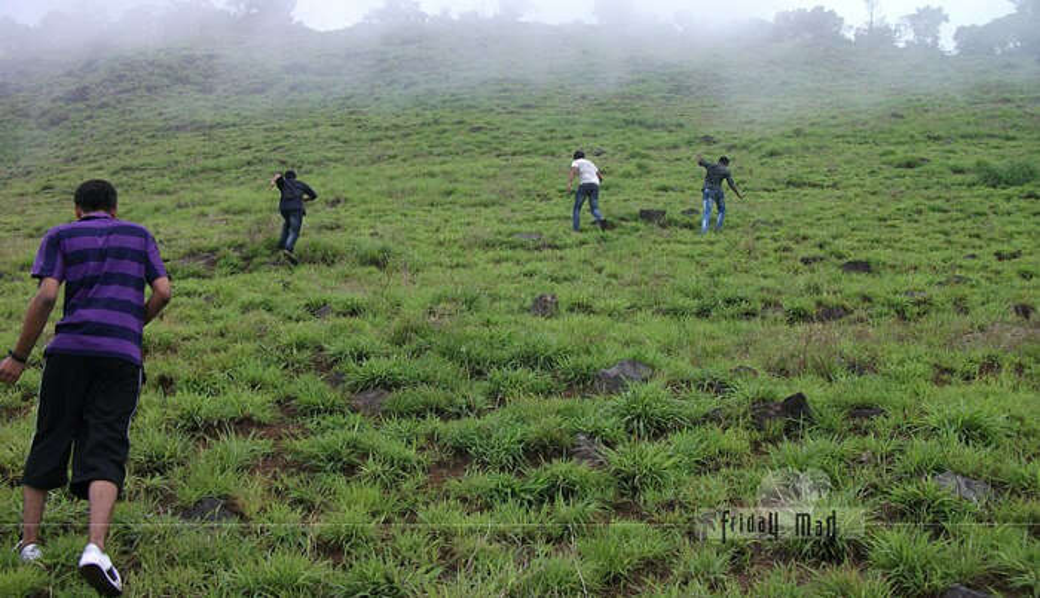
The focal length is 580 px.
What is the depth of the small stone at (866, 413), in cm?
519.9
